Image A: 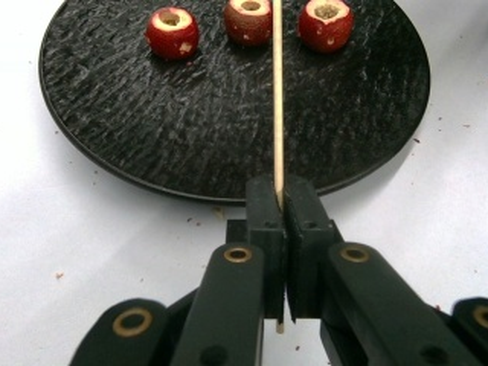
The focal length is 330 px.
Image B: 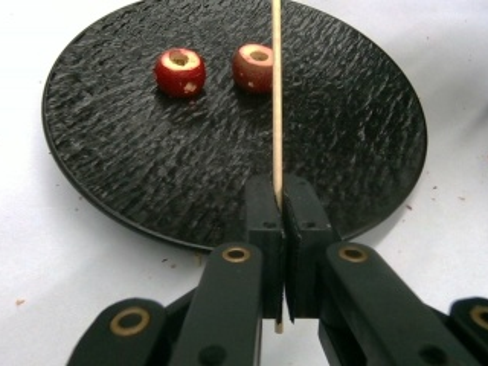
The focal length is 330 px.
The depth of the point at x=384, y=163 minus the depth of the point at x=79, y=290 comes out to 3 centimeters.
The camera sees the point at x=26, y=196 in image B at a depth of 16 centimeters.
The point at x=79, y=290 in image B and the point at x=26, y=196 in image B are 6 centimeters apart.
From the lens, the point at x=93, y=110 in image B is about 17 centimeters away.
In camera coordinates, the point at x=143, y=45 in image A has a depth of 19 centimeters.
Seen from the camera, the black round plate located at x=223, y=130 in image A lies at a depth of 16 centimeters.
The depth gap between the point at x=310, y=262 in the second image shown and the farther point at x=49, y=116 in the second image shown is 8 centimeters.
